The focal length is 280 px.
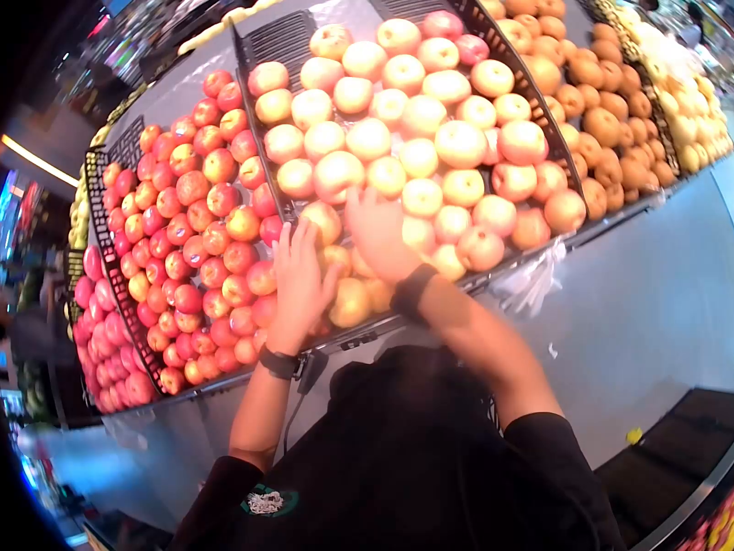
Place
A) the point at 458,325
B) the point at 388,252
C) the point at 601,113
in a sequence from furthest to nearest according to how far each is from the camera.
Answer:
the point at 601,113 → the point at 388,252 → the point at 458,325

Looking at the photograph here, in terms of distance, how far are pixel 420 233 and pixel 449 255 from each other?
66 mm

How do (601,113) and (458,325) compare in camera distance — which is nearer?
(458,325)

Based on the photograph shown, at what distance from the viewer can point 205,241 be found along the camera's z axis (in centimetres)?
49.5

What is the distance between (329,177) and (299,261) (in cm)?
14.8

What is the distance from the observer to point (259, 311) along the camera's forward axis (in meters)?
0.533

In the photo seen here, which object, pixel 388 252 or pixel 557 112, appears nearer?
pixel 388 252

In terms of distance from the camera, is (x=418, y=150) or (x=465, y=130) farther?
(x=418, y=150)

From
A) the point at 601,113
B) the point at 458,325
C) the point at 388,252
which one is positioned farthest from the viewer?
the point at 601,113

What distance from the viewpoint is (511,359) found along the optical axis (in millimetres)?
262

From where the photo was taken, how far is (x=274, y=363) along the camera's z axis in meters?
0.358

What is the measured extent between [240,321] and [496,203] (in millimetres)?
541

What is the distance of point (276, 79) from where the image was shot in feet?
1.376

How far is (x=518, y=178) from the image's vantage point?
43.7 cm

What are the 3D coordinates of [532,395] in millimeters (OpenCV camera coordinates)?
(164, 123, 233)

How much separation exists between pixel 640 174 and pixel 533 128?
34.3 centimetres

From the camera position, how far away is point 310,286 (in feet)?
1.270

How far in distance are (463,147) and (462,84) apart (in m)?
0.143

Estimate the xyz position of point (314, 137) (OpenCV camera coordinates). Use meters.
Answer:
(-0.099, -0.240, 0.449)

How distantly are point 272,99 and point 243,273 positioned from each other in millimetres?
323

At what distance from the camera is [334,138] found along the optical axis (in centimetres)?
45.6

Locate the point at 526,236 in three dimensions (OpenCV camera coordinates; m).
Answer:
(0.295, -0.076, 0.465)

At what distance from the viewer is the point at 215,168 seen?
0.467 m
